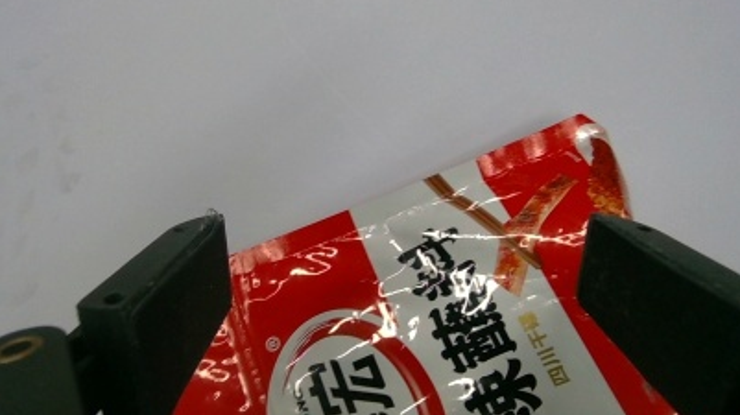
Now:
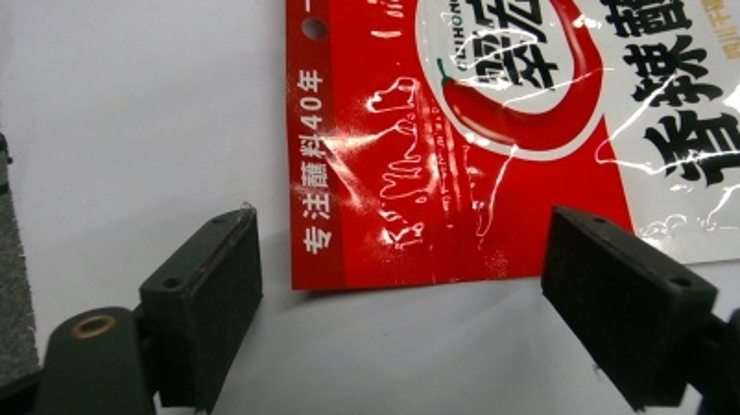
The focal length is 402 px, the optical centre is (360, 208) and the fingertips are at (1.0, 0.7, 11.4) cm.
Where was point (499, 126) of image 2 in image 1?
out of view
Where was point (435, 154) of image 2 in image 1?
out of view
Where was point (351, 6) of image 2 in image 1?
out of view
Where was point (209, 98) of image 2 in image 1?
out of view
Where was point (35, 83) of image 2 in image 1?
out of view
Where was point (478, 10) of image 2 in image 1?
[324, 399]
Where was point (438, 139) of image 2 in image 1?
out of view
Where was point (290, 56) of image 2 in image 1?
out of view
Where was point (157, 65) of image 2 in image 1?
out of view
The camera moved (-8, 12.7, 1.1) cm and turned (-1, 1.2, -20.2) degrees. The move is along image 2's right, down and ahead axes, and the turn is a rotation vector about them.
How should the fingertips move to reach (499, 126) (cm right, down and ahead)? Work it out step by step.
Match in image 1: out of view, so can't triangulate
Depth: about 12.4 cm
Right of the camera = (x - centre x) * depth / focal length = (499 - 360) * 12.4 / 402 = 4.3 cm
Down from the camera = (y - centre y) * depth / focal length = (126 - 208) * 12.4 / 402 = -2.5 cm
From the fingertips = (right, down, depth) - fingertips = (4.3, -2.5, 12.4) - (1.0, 0.7, 11.4) = (3.3, -3.2, 1.0) cm
Would closing now pinch that exact spot? no
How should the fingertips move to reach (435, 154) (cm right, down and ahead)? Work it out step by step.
Match in image 1: out of view, so can't triangulate
Depth: about 11.9 cm
Right of the camera = (x - centre x) * depth / focal length = (435 - 360) * 11.9 / 402 = 2.2 cm
Down from the camera = (y - centre y) * depth / focal length = (154 - 208) * 11.9 / 402 = -1.6 cm
From the fingertips = (right, down, depth) - fingertips = (2.2, -1.6, 11.9) - (1.0, 0.7, 11.4) = (1.2, -2.3, 0.5) cm
Would closing now pinch that exact spot? no
